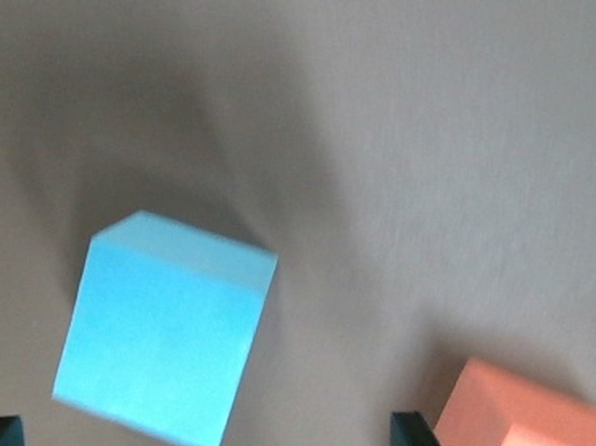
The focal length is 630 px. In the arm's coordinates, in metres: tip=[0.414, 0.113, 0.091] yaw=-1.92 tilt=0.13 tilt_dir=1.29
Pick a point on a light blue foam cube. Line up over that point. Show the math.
Light blue foam cube: at (169, 301)
Going straight down, the gripper lands at: (231, 363)
Gap right in the picture ≈ -0.021 m
Gap up in the picture ≈ 0.020 m
Picture right, in the arm's axes = (cos(yaw), sin(yaw)) = (cos(-1.92), sin(-1.92)) = (-0.342, -0.940)
Picture up, in the arm's axes = (-sin(yaw), cos(yaw)) = (0.940, -0.342)
Move = gap right × picture right + gap up × picture up = -0.021 × (-0.342, -0.940) + 0.020 × (0.940, -0.342) = (0.026, 0.013) m
Target = tip + move = (0.414, 0.113) + (0.026, 0.013) = (0.440, 0.126) m
Distance to move = √(0.026² + 0.013²) = 0.029 m
Lined up before moving (within 0.02 m)? 0.029 ≥ 0.02, so no
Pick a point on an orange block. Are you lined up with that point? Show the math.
Orange block: at (509, 433)
Going straight down, the gripper lands at: (231, 363)
Gap right in the picture ≈ 0.089 m
Gap up in the picture ≈ -0.023 m
Picture right, in the arm's axes = (cos(yaw), sin(yaw)) = (cos(-1.92), sin(-1.92)) = (-0.342, -0.940)
Picture up, in the arm's axes = (-sin(yaw), cos(yaw)) = (0.940, -0.342)
Move = gap right × picture right + gap up × picture up = 0.089 × (-0.342, -0.940) + (-0.023) × (0.940, -0.342) = (-0.052, -0.076) m
Target = tip + move = (0.414, 0.113) + (-0.052, -0.076) = (0.362, 0.037) m
Distance to move = √((-0.052)² + (-0.076)²) = 0.092 m
Lined up (within 0.02 m)? 0.092 ≥ 0.02, so no
